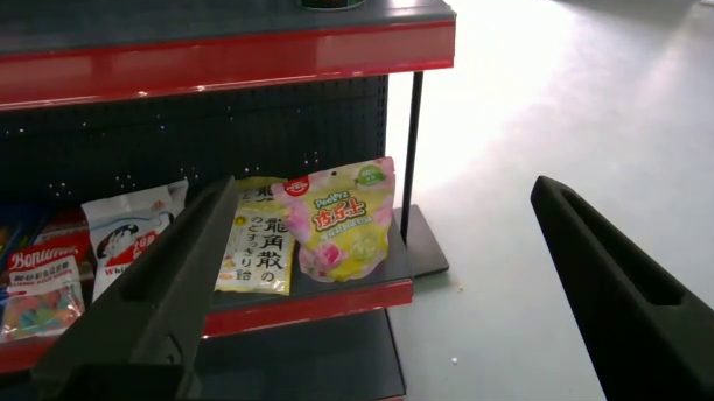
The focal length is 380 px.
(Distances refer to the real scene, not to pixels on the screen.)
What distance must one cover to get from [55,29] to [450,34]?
1.095ft

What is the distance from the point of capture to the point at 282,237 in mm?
674

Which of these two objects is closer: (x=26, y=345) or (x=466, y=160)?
(x=26, y=345)

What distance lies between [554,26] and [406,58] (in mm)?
2752

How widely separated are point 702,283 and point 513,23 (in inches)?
75.49

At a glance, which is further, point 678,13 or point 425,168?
point 678,13

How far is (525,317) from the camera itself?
122.2 centimetres

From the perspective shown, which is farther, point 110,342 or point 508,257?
point 508,257

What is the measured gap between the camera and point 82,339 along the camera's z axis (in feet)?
0.219

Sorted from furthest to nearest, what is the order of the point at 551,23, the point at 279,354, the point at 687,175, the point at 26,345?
the point at 551,23 > the point at 687,175 > the point at 279,354 > the point at 26,345

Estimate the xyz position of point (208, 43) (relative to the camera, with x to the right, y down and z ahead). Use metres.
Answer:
(-0.117, -0.124, 0.302)

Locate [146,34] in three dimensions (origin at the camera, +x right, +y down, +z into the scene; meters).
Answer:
(-0.168, -0.133, 0.306)

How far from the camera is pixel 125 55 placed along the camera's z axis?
0.295m

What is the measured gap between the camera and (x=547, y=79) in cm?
212.3

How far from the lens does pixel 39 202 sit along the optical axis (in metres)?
0.742

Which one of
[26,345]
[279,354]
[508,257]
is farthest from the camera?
[508,257]

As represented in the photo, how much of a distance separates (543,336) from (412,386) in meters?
0.442

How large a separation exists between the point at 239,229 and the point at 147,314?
627 millimetres

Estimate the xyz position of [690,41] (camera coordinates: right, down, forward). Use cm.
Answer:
(208.8, -100.0, 243.3)

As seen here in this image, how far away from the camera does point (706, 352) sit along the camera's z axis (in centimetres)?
6.9

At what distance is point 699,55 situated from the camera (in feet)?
7.642

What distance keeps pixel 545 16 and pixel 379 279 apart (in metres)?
2.737

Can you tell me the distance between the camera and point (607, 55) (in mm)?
2309
